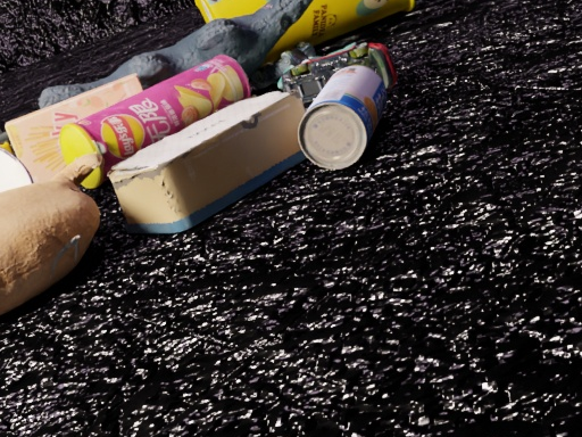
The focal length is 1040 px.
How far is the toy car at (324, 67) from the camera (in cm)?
100.7
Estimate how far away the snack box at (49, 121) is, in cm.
115.9
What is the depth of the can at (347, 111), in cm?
84.5
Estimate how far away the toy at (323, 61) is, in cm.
117.0
